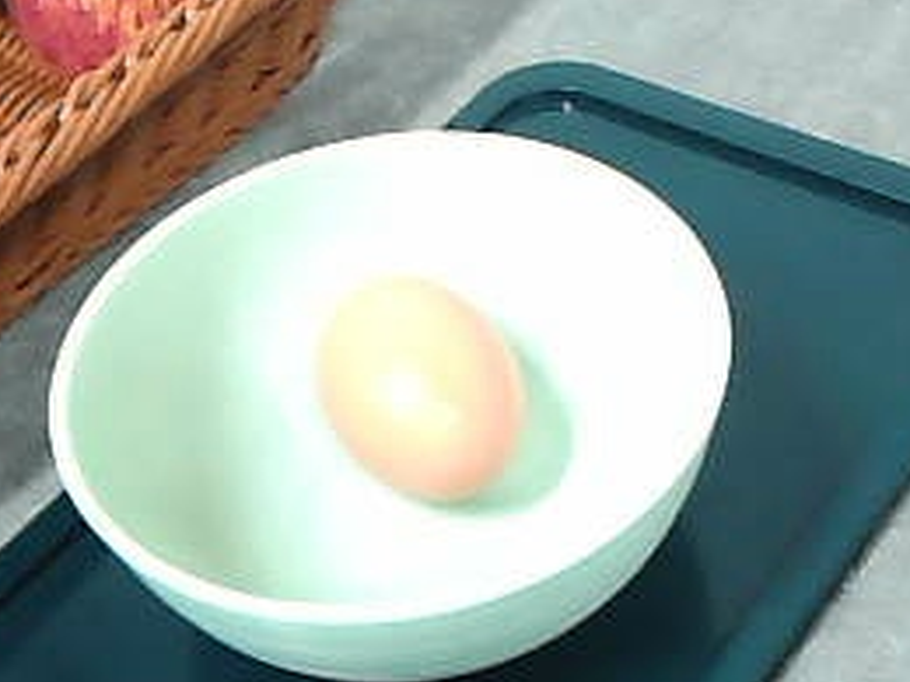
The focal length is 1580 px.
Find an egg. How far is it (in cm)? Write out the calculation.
Pixel: (421, 386)
Edges: (338, 305), (501, 468)
Size in the image = √((501 - 338)² + (468 - 305)²) = 231 px
Physical size ≈ 5.3 cm
Distance = focal length · physical size / size in the image = 1580 · 5.3 / 231 = 36.3 cm
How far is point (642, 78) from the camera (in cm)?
45.3
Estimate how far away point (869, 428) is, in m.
0.360
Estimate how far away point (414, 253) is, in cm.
35.8
